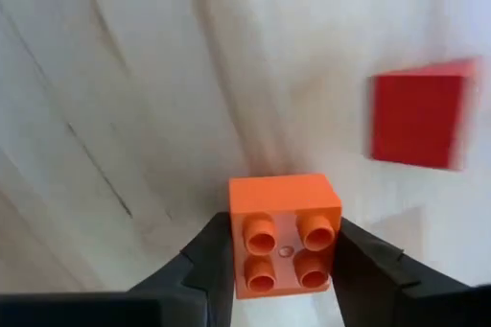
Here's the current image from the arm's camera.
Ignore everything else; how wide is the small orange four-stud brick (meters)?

0.03 metres

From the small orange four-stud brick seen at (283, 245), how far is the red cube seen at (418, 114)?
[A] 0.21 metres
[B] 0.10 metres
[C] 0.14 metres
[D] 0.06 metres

D

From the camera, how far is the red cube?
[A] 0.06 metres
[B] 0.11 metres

B

